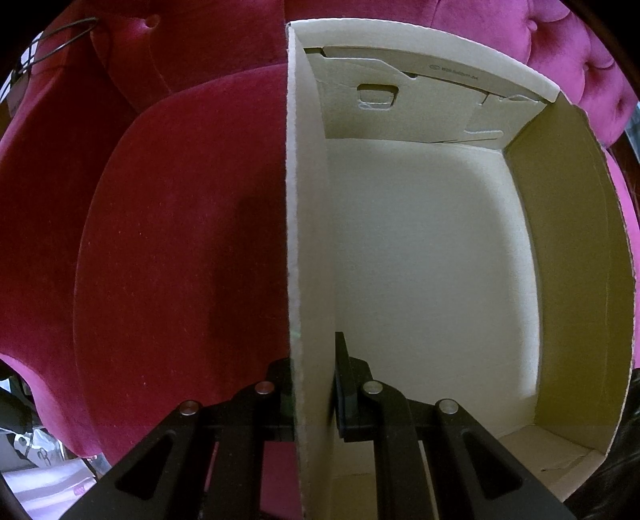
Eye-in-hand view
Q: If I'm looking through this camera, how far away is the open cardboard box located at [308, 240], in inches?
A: That's 2.8 inches.
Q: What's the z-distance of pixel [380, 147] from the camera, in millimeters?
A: The camera is 181 millimeters from pixel [380, 147].
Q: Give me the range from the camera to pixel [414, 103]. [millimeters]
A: Depth: 136 millimeters.
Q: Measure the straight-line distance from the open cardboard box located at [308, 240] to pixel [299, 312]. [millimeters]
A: Approximately 22 millimeters.
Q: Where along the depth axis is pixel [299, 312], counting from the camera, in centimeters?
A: About 6.1 centimeters.
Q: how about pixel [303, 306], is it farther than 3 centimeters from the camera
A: Yes.
